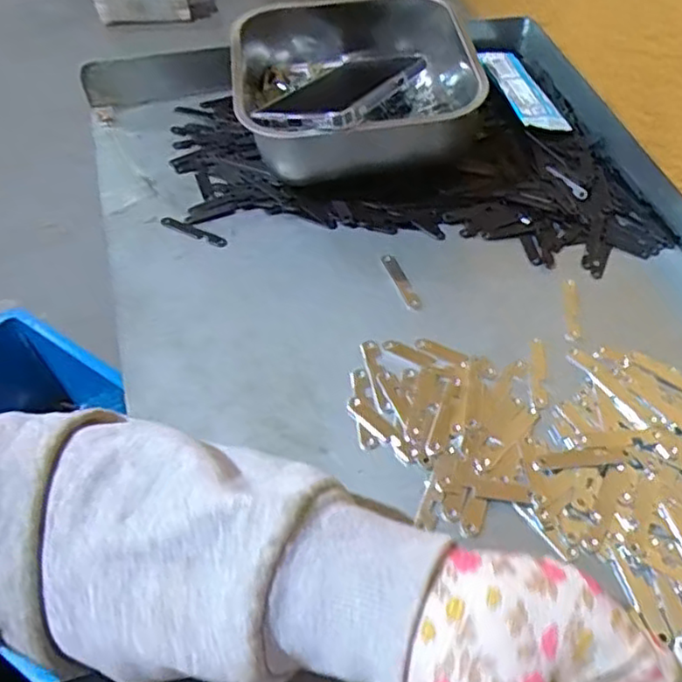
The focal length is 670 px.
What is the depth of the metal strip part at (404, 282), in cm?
45.6
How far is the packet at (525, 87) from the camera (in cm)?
58.0
